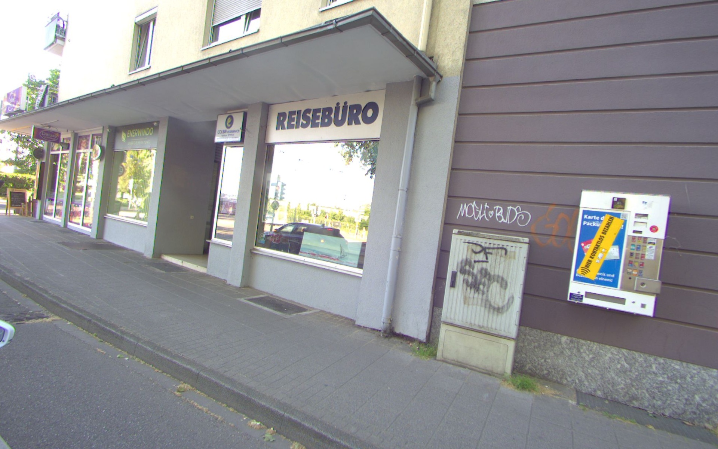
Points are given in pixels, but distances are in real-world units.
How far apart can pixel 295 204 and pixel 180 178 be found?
2.77 metres

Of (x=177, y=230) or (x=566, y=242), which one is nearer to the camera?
(x=566, y=242)

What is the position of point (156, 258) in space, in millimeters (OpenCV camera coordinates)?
(-4722, 531, 8538)

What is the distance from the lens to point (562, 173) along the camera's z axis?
3.82 m

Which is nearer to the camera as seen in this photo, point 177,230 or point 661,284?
point 661,284

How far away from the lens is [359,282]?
16.9ft

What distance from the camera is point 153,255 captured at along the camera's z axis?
8518mm

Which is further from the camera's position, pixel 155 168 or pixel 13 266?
pixel 155 168

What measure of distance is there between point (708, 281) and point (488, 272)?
1.83m

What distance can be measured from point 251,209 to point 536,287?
4652mm

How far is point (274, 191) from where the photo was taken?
20.9 ft

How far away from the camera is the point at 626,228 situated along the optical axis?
3.32 meters

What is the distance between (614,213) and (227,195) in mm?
6248

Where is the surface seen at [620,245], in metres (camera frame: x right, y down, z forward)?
(2.35, 0.09, 3.33)

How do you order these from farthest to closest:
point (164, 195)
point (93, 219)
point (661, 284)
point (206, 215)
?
point (93, 219) → point (206, 215) → point (164, 195) → point (661, 284)

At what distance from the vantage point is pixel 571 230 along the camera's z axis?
3.76 m

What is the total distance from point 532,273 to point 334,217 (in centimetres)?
680

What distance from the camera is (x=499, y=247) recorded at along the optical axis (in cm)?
375

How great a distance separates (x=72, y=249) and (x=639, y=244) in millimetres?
10499

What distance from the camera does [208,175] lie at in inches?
368

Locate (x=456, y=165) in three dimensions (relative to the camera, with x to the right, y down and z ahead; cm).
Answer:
(112, -77, 431)

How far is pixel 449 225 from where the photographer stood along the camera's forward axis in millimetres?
4368

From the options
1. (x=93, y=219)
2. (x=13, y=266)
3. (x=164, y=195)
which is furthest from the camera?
(x=93, y=219)
